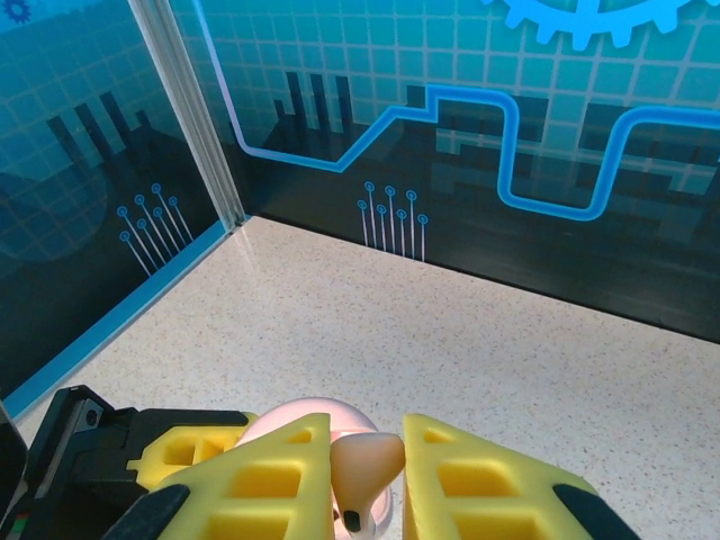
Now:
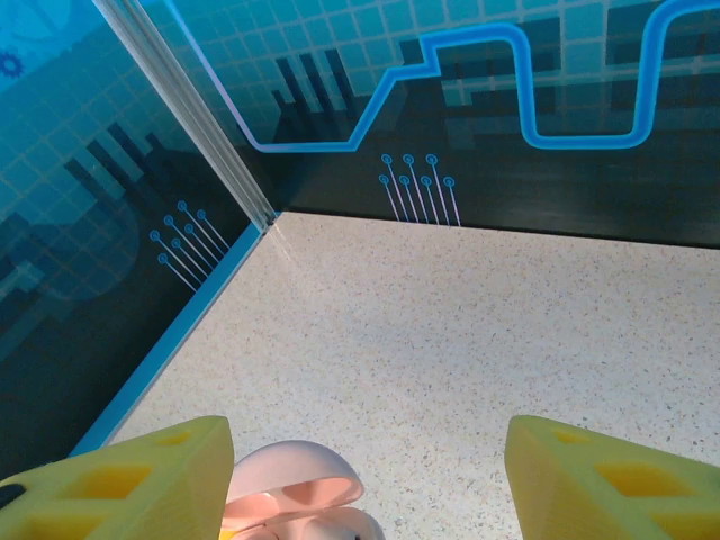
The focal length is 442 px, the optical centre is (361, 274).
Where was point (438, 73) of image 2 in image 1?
[435, 121]
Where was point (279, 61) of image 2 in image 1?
[289, 74]
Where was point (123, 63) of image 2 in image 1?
[131, 37]
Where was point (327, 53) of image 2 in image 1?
[338, 79]
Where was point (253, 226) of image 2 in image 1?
[220, 224]
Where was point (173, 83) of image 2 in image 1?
[176, 69]
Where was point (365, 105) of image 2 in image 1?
[361, 133]
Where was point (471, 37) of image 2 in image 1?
[471, 97]
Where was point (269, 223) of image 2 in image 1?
[237, 224]
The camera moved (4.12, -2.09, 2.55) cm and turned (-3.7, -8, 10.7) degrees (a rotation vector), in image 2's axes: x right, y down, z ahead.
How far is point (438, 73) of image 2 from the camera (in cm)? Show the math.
In image 1: (435, 121)
Lens distortion: small
With the camera's turn undone = (435, 121) rotated by (3.7, 8, -10.7) degrees = (468, 65)
Shift in x = 468 - 438 = 30 px
Pixels from centre = 468 - 361 = 107 px
Depth = (focal length × move right - pixels from centre × move ahead) / shift = (442 × 4.12 - 107 × 2.55) / 30 = (1821.04 - 272.85) / 30 = 1548.19 / 30 = 51.6 cm
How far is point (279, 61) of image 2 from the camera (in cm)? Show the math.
In image 1: (289, 74)
Lens distortion: small
With the camera's turn undone = (289, 74) rotated by (3.7, 8, -10.7) degrees = (311, 54)
Shift in x = 311 - 279 = 32 px
Pixels from centre = 311 - 361 = -50 px
Depth = (focal length × move right - pixels from centre × move ahead) / shift = (442 × 4.12 - (-50) × 2.55) / 32 = (1821.04 - (-127.5)) / 32 = 1948.54 / 32 = 60.9 cm
